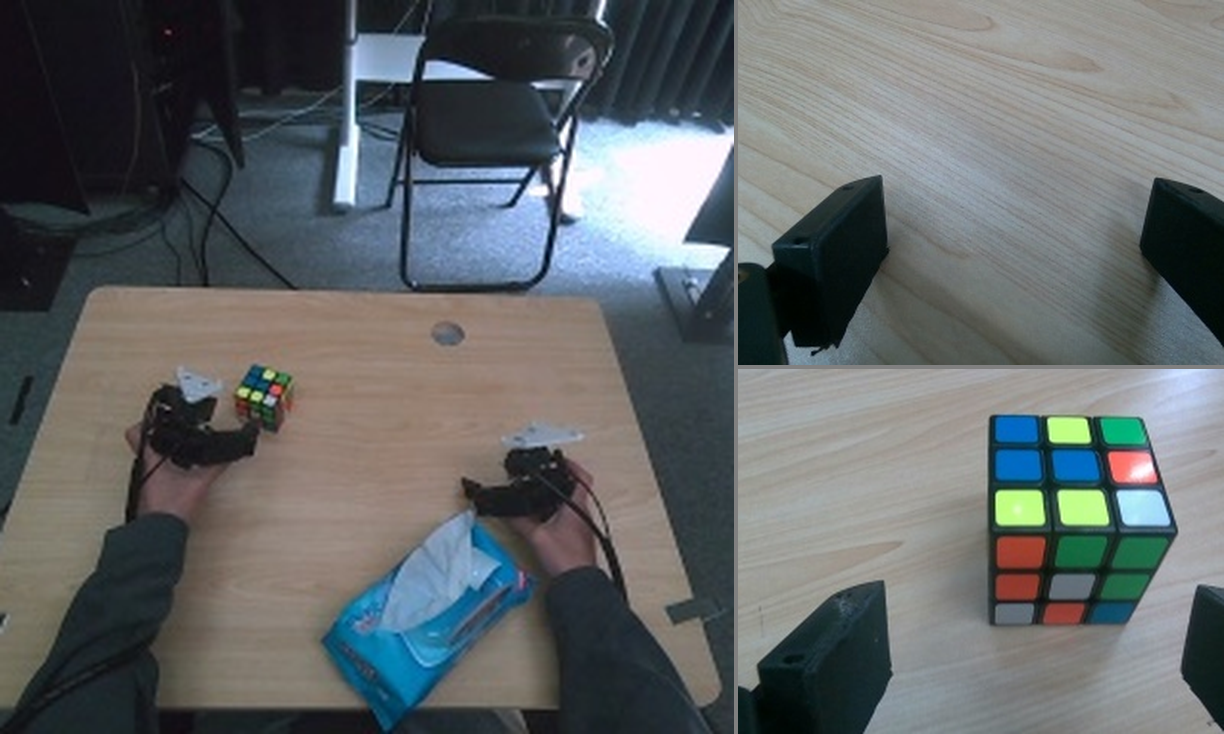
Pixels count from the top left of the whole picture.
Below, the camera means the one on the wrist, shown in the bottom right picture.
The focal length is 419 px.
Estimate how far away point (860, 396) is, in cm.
25.0
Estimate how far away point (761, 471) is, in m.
0.21
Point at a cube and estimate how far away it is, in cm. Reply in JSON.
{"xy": [1079, 520], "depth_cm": 12.3}
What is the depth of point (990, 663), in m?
0.16
